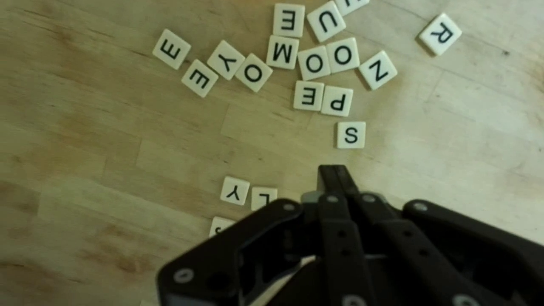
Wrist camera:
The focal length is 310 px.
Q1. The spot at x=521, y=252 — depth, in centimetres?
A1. 9.5 cm

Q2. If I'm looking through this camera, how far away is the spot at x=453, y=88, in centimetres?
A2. 20.7 cm

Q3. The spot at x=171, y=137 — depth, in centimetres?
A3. 22.3 cm

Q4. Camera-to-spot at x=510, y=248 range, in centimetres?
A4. 9.7 cm

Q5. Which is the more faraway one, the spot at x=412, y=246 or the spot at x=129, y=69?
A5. the spot at x=129, y=69

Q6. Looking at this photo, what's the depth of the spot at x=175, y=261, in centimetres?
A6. 9.1 cm

